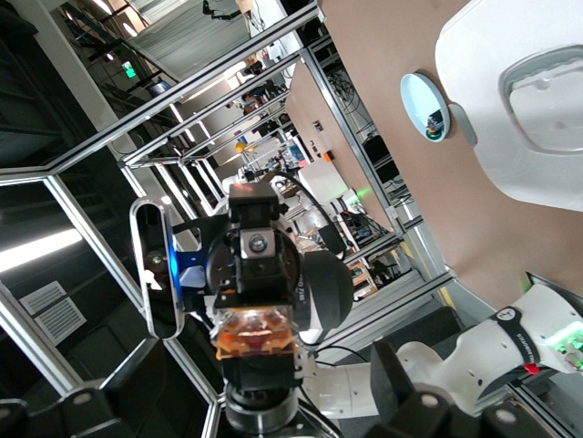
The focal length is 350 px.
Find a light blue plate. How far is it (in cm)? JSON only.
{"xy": [422, 96], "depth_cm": 84.3}
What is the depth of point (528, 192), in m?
0.420
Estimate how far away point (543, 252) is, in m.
0.748
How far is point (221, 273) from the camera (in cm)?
27.4
